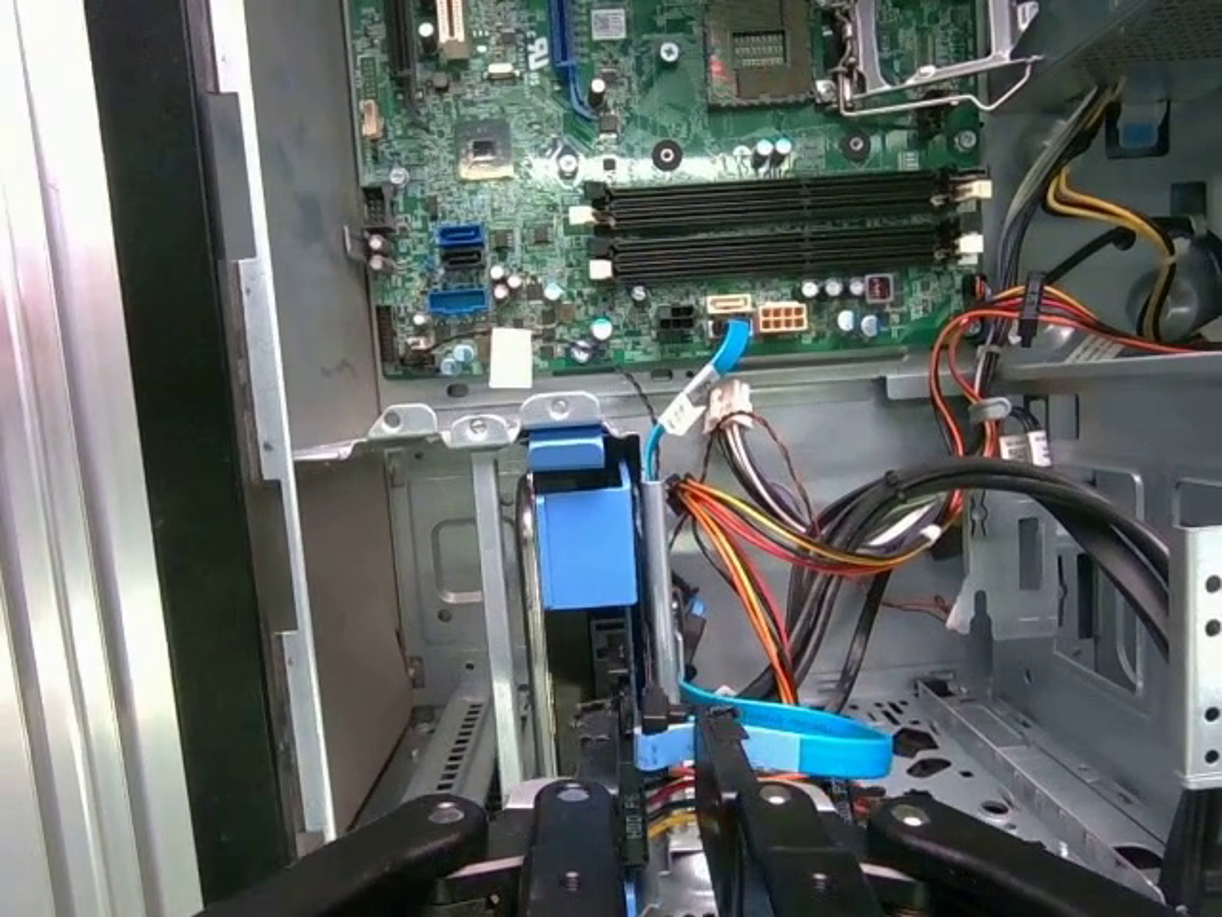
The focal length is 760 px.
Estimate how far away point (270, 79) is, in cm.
21.9
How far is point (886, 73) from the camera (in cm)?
29.7
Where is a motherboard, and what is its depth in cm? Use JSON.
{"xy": [608, 180], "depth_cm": 30.0}
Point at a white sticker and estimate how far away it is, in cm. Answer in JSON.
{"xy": [510, 371], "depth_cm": 25.1}
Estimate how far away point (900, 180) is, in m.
0.30
